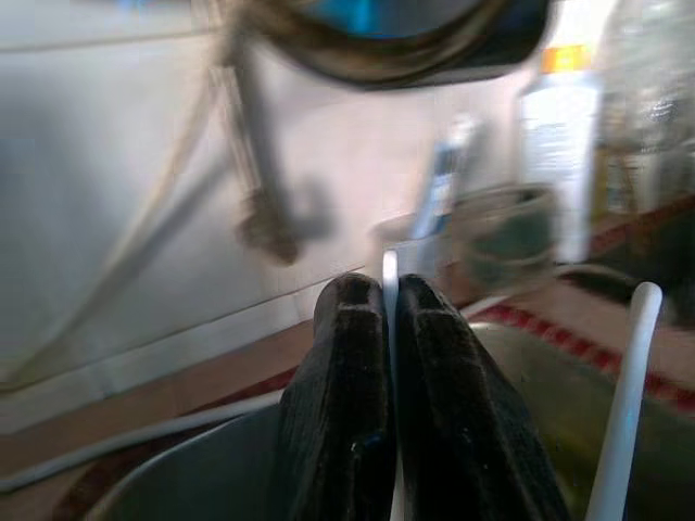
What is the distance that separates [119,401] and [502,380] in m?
0.398

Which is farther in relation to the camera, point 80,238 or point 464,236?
point 464,236

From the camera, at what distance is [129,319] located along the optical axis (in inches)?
14.78

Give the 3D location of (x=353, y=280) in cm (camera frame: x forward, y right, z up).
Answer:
(8.9, 0.0, -0.4)

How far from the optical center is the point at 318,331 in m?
0.077

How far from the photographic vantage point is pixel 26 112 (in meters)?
0.303

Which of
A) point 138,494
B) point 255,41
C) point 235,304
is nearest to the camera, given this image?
point 138,494

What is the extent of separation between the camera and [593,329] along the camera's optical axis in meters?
0.390

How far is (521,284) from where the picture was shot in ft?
1.441

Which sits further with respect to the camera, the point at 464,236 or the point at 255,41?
the point at 464,236

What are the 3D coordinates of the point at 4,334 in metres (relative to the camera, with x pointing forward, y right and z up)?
(0.332, -0.265, -0.057)

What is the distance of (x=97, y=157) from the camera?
0.329 metres

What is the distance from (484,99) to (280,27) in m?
0.261

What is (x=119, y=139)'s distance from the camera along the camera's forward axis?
0.332 metres

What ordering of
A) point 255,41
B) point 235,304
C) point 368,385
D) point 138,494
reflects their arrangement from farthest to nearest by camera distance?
point 235,304, point 255,41, point 138,494, point 368,385

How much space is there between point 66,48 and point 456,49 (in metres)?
0.307

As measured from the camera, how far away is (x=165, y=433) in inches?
13.33

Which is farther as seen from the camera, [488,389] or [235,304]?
[235,304]

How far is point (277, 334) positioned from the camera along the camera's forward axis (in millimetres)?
445

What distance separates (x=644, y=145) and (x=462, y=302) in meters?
0.320

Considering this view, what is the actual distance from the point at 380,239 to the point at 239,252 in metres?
0.141

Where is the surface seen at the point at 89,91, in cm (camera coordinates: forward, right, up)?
(31.7, -19.1, 12.2)
